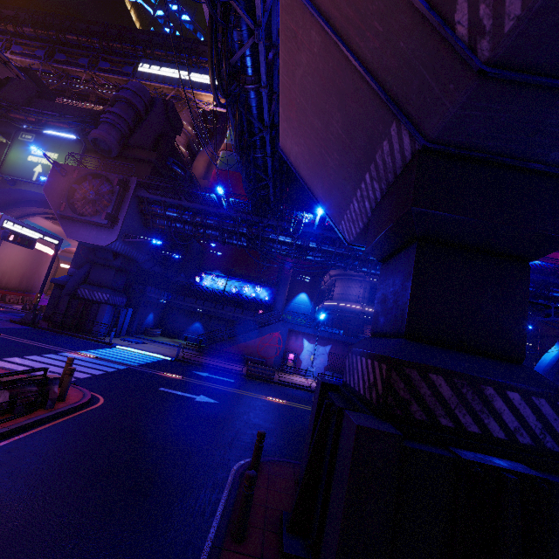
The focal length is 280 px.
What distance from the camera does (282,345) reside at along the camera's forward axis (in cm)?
2759

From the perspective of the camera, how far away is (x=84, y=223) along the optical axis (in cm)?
2222

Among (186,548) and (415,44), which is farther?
(186,548)

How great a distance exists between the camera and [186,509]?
5637mm

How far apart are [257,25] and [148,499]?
46.8 feet

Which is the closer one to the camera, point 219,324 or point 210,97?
point 219,324

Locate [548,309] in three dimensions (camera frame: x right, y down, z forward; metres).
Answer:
(5.80, 0.65, 6.04)

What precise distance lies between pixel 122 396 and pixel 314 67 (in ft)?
42.3

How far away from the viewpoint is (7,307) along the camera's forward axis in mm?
29719

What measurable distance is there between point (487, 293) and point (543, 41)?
3651mm

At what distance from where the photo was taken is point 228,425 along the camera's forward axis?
10617 mm

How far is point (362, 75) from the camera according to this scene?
5.38 m

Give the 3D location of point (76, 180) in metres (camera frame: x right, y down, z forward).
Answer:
(-16.22, -7.92, 22.33)

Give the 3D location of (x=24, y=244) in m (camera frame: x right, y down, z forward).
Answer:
(-18.84, -2.54, 20.61)

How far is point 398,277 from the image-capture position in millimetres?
5855

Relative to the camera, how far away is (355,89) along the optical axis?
5734 mm

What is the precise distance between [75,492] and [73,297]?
23122mm

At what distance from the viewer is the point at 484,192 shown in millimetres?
4973

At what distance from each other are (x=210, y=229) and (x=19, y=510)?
72.3ft

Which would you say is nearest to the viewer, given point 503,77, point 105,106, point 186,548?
point 503,77

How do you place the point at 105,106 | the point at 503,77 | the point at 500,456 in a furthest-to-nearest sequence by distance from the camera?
the point at 105,106
the point at 500,456
the point at 503,77

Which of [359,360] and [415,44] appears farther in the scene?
[359,360]

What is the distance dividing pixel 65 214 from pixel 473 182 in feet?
85.9
